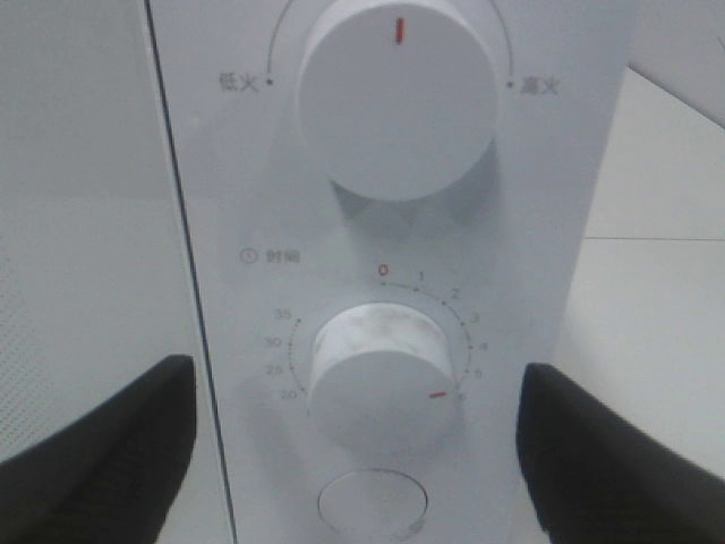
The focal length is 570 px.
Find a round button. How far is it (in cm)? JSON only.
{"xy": [374, 503], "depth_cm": 18.2}
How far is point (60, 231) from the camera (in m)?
0.126
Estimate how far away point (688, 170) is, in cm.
51.2
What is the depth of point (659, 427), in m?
0.265
